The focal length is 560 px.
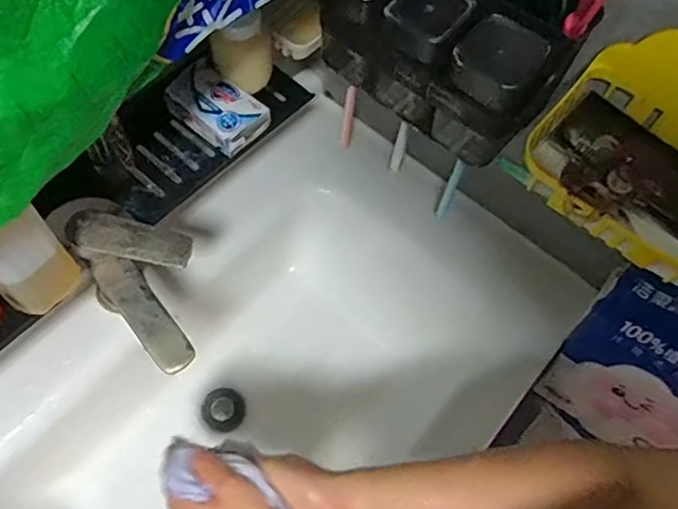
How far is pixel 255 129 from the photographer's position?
1.925ft

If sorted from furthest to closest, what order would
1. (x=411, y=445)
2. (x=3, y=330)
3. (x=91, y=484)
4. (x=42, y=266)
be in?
(x=411, y=445) → (x=91, y=484) → (x=3, y=330) → (x=42, y=266)

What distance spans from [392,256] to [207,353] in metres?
0.284

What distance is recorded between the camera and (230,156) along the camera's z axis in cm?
59.3

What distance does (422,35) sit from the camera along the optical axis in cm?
47.2

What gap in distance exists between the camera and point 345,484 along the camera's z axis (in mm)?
458

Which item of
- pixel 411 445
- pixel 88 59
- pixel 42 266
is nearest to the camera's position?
pixel 88 59

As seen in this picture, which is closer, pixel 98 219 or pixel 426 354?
pixel 98 219

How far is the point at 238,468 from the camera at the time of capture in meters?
0.469

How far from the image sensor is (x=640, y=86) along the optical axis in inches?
19.98

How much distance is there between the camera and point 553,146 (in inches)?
20.47

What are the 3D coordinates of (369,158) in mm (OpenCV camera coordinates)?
(39, -133, 772)

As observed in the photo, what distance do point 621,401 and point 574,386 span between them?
0.050m

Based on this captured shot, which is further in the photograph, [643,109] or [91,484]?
[91,484]

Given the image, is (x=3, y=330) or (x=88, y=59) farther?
(x=3, y=330)

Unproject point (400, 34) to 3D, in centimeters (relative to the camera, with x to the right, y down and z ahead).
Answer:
(5.2, -18.9, 48.3)

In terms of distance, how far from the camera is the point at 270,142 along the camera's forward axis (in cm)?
78.5

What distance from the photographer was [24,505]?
62.3 centimetres

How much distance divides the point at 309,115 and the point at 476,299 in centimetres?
33.2

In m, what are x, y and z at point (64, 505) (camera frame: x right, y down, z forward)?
(-0.325, 0.294, 0.655)

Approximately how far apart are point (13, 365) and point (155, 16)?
509 millimetres

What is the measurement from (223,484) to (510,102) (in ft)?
1.267

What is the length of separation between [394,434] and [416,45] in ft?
1.665
